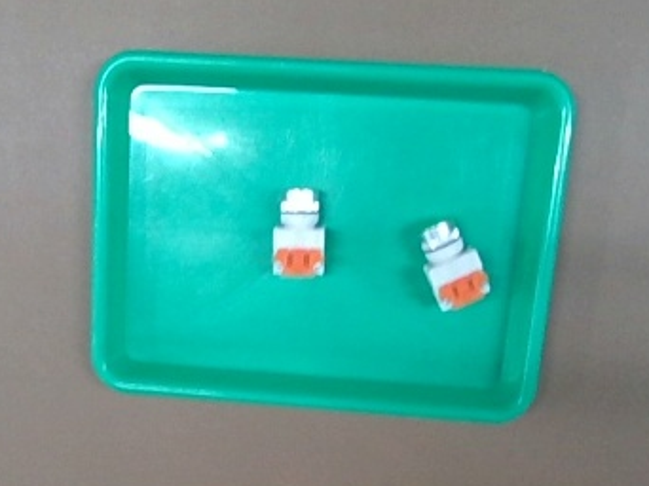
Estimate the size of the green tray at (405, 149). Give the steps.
True span ≈ 33.5 cm
Edge pixels: (95, 224), (555, 247)
Apparent span = √((555 - 95)² + (247 - 224)²) = 461 px
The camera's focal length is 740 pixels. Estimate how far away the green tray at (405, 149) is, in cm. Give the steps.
Distance from the camera = focal length · true span / apparent span = 740 · 33.5 / 461 = 53.8 cm
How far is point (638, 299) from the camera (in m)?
0.55
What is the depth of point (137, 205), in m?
0.56
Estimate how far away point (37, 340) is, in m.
0.59
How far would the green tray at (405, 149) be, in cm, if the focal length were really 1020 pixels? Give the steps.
Distance from the camera = focal length · true span / apparent span = 1020 · 33.5 / 461 = 74.1 cm
